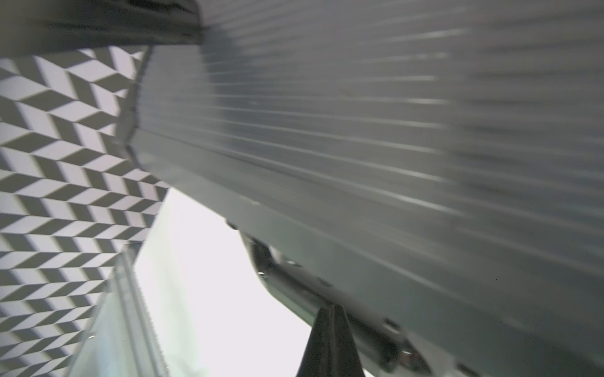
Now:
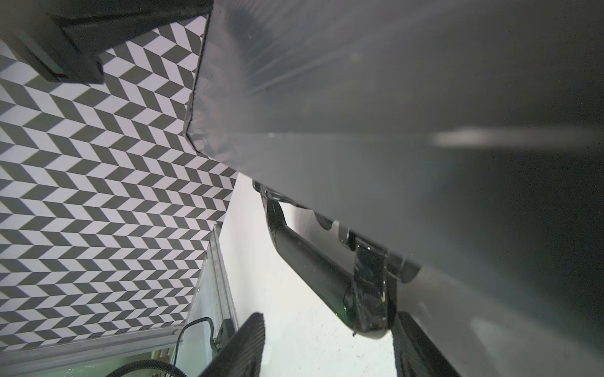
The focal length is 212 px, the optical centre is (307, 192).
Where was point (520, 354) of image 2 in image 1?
out of view
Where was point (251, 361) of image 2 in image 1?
on the gripper
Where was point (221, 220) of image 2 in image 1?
[138, 239]
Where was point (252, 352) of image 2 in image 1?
on the gripper
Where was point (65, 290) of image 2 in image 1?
out of view
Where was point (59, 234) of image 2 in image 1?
out of view
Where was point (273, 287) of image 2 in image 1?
[236, 333]
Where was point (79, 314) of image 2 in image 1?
out of view
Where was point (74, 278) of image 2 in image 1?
out of view
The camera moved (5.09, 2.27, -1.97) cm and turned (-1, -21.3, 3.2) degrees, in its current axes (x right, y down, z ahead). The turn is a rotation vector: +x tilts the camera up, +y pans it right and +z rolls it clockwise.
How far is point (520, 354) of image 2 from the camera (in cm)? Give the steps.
Same point in image 1: out of view, so can't triangulate
Estimated depth: about 7.9 cm
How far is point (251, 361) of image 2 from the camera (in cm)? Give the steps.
Same point in image 1: it moves with the camera, so can't triangulate
Estimated depth: about 7.1 cm
